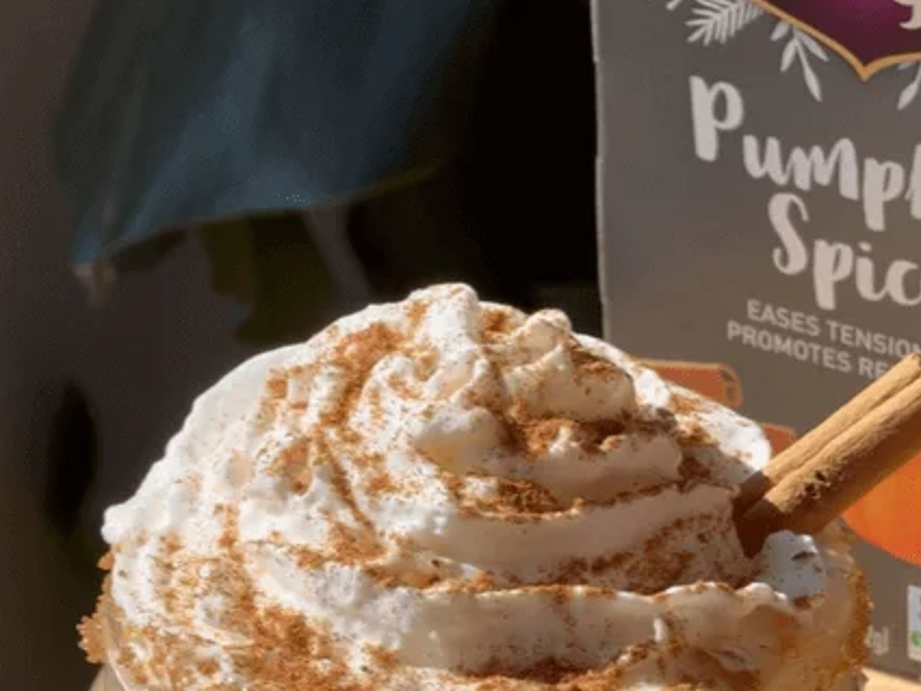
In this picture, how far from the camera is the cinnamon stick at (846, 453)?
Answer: 38.6 cm.
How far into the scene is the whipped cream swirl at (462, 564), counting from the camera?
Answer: 36.2 cm.
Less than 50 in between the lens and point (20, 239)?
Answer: Yep.
